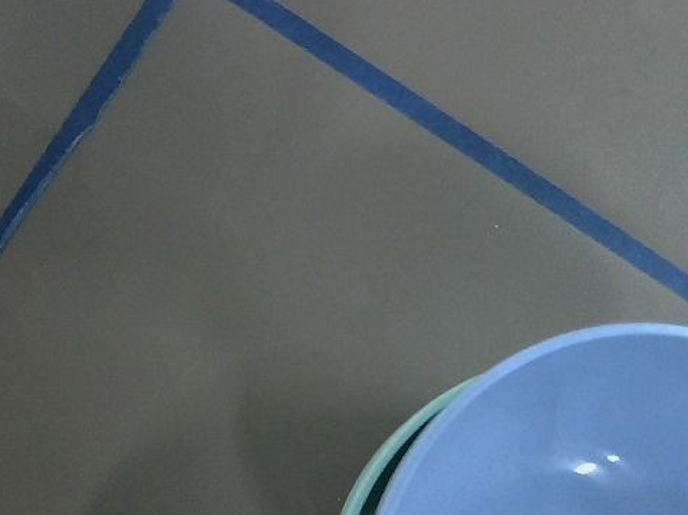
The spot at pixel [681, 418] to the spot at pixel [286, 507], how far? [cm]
Estimated: 13.6 cm.

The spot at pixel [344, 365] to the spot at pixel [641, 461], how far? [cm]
Estimated: 10.4 cm.

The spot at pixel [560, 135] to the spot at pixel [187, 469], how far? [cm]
Estimated: 19.4 cm.

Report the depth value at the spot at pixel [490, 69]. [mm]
It's about 270 mm away.

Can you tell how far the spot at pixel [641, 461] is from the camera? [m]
That's 0.206 m.

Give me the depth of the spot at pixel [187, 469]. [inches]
9.4 in, roughly.

